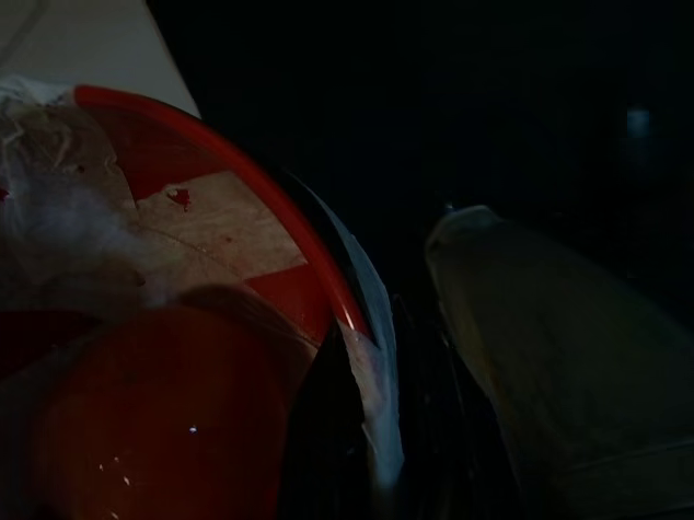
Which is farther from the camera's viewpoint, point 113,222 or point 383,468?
point 113,222

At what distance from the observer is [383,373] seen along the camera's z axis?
0.226 ft

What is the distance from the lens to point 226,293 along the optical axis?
0.123 meters

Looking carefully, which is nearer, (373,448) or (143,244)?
(373,448)

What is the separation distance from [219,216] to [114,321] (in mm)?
55

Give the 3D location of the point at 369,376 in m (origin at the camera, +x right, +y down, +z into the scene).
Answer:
(0.004, 0.018, 0.068)

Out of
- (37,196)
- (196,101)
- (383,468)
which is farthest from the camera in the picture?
(196,101)

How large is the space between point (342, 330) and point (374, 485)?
0.024m

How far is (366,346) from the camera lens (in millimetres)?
68

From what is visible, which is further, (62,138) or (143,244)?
(143,244)

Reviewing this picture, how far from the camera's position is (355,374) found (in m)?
0.069

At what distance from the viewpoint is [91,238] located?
0.119 m

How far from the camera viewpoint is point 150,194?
0.108 meters

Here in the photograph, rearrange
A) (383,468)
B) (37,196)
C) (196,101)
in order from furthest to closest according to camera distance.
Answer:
(196,101), (37,196), (383,468)

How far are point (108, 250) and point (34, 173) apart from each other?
31 mm

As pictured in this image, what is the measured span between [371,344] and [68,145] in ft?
0.241

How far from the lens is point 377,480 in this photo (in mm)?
65

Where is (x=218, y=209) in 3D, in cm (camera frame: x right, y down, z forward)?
(-3.1, -1.2, 10.7)

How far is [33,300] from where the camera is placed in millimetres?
123

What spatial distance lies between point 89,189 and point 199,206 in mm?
27

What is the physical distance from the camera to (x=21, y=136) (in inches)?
3.69

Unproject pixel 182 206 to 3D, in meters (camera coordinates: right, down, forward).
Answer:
(-0.041, -0.013, 0.110)

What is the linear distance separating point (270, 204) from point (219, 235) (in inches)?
1.94
